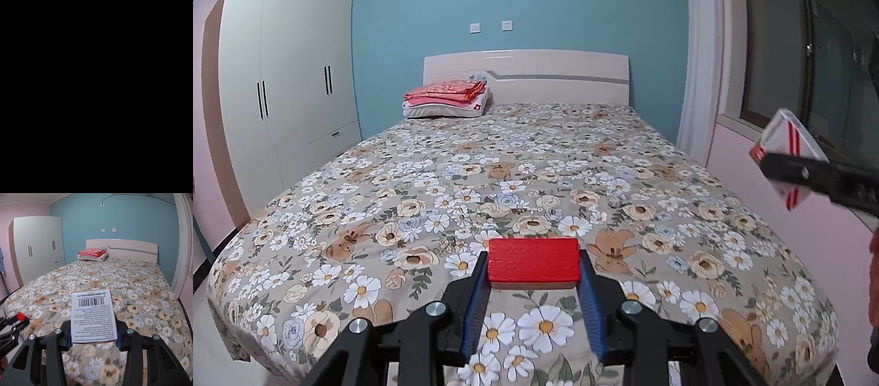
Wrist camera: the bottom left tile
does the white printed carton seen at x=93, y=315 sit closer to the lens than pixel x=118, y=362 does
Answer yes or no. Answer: yes
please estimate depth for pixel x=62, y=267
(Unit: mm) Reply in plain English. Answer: Looking through the camera, pixel x=62, y=267 is about 1497 millimeters away.
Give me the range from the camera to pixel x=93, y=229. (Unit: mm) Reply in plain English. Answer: Pixel x=93, y=229 appears at a camera distance of 1925 millimeters.
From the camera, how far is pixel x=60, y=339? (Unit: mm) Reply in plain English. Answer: In camera coordinates, pixel x=60, y=339 has a depth of 69 millimeters.
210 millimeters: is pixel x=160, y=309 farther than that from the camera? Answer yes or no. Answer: yes
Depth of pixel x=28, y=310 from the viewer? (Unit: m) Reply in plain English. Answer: Pixel x=28, y=310 is at a depth of 0.535 meters.
